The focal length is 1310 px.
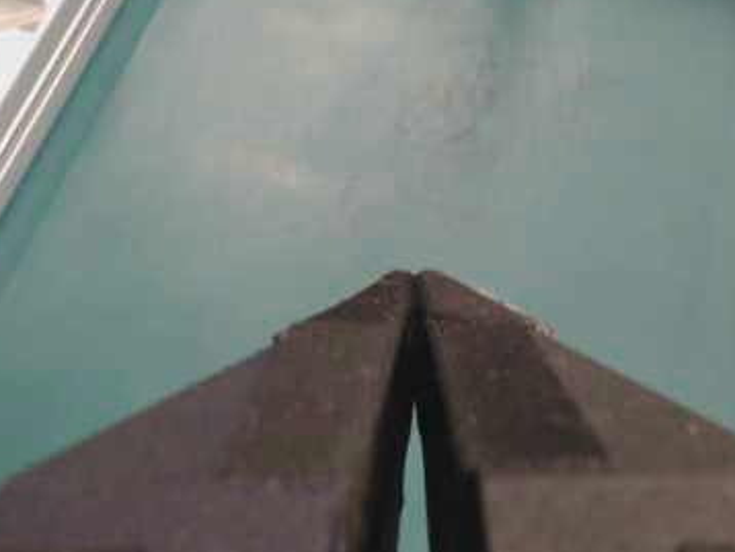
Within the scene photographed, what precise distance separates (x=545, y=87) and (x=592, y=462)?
25.9 centimetres

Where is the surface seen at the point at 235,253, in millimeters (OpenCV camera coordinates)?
(-30, -5, 297)

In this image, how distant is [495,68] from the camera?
337 millimetres

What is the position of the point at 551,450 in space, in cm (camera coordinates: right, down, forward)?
(1.2, 1.2, 8.7)

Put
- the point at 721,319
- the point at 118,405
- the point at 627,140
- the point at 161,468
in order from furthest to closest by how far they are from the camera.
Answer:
the point at 627,140 > the point at 721,319 > the point at 118,405 > the point at 161,468

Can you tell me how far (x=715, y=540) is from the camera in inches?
2.97

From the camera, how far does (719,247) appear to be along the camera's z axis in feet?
1.014

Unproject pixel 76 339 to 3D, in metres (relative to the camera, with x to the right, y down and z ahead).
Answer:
(-0.062, 0.014, 0.281)

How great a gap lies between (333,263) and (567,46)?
0.096 meters

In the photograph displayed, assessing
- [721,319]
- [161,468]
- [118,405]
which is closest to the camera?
[161,468]

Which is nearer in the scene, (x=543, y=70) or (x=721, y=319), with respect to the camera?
(x=721, y=319)

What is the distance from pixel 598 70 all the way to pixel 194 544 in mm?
282

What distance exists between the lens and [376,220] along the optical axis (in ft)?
1.004

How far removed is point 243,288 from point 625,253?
9.0 centimetres

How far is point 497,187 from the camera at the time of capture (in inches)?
12.38

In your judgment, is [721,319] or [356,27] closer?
[721,319]

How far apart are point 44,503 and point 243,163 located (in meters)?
0.235

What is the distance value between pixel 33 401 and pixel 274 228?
0.067 meters

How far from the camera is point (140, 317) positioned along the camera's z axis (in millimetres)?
286

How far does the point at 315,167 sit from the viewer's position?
1.029 ft

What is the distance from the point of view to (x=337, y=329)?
121mm

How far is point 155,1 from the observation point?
1.119 feet

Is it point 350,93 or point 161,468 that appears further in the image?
point 350,93
